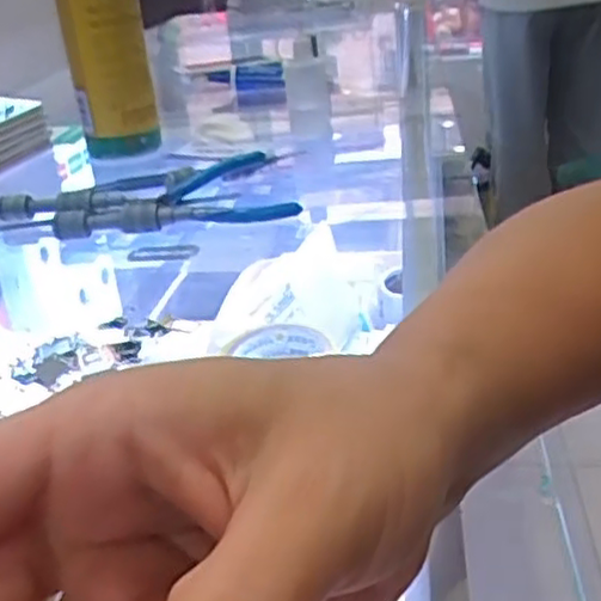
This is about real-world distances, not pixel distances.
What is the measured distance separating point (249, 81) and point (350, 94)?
181.4 centimetres

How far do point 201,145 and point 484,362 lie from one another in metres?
0.522

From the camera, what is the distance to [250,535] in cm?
12.8

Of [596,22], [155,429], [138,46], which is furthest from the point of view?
[596,22]

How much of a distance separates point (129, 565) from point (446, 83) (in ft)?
9.245

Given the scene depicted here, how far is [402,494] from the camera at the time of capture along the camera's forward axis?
14.4cm

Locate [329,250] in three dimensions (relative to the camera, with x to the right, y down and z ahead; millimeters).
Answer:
(28, -49, 788)

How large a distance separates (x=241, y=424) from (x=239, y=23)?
1.837m

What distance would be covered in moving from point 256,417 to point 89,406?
3.0 centimetres

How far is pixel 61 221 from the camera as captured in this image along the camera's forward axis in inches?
19.81

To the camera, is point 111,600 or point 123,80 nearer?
point 111,600

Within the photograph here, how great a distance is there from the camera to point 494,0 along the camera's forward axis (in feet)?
6.996

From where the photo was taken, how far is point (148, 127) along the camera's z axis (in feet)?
2.194

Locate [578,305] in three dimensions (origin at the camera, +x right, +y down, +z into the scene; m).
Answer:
(0.089, 0.002, 0.258)

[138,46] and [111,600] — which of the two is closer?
[111,600]

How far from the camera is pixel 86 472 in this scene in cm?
14.4

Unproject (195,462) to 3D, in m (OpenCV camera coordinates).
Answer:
(-0.019, 0.029, 0.145)

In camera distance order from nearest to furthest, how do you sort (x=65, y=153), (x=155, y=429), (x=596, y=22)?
(x=155, y=429), (x=65, y=153), (x=596, y=22)

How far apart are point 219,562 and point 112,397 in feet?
0.123

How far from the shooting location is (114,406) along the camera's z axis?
145mm

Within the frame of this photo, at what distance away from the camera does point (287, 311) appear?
0.706 m

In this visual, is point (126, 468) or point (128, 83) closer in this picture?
point (126, 468)

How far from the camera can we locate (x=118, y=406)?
14.5 cm
